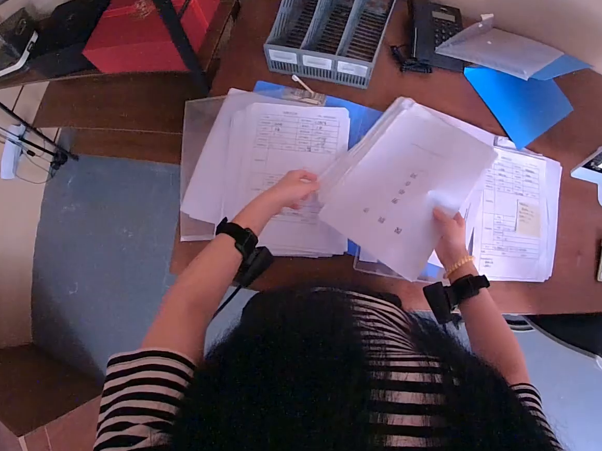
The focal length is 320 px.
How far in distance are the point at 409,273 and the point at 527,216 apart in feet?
1.138

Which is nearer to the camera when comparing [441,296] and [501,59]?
[441,296]

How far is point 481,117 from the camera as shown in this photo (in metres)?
0.610

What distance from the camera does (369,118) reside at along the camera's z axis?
631 millimetres

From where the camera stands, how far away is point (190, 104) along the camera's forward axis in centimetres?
63.9

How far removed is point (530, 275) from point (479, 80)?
46.8cm

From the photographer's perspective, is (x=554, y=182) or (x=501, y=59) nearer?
(x=501, y=59)

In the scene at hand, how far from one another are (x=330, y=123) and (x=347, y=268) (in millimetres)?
292

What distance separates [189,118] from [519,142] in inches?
30.09

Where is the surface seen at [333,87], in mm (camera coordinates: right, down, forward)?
(68, -304, 656)

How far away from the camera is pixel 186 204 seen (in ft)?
2.062

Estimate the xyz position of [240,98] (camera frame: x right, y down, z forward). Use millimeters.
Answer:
(-133, -268, 631)

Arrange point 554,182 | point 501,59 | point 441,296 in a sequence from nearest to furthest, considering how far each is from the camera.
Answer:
point 441,296
point 501,59
point 554,182

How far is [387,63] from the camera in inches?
25.47

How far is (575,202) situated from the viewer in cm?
59.7

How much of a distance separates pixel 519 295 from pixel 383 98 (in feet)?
1.846

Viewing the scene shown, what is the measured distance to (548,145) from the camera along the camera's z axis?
0.627 metres

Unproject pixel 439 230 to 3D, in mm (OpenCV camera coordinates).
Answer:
(236, 10, 511)

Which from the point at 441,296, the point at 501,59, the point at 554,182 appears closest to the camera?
the point at 441,296

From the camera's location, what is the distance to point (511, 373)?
33.2 cm

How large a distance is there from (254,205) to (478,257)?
17.99 inches

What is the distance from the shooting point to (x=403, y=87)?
626 mm
